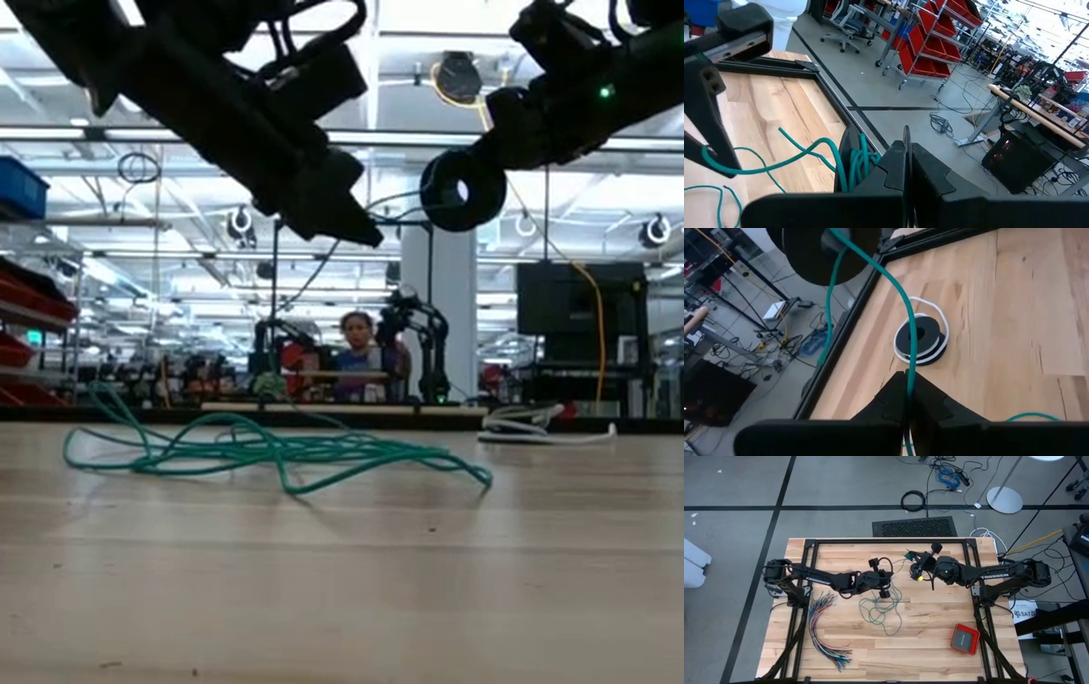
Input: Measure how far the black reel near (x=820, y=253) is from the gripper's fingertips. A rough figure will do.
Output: 0.09 m
